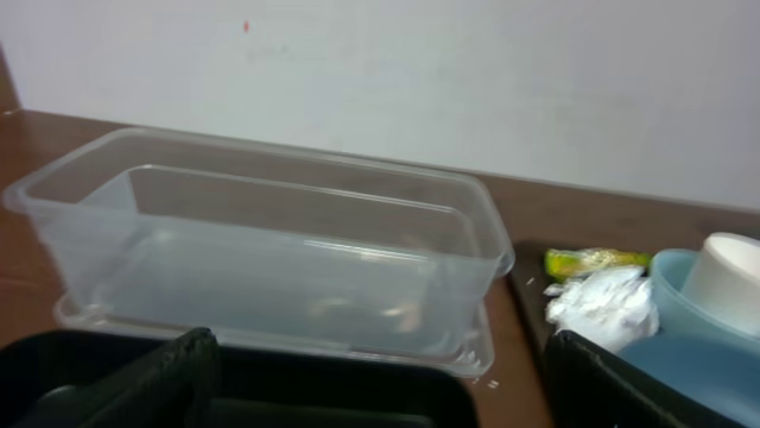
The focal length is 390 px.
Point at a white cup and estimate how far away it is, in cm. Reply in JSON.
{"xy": [721, 285], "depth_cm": 31.5}
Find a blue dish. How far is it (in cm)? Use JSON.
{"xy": [710, 370], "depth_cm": 28.2}
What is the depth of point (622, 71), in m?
0.56
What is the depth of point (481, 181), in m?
0.57
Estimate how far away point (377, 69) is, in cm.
56.2
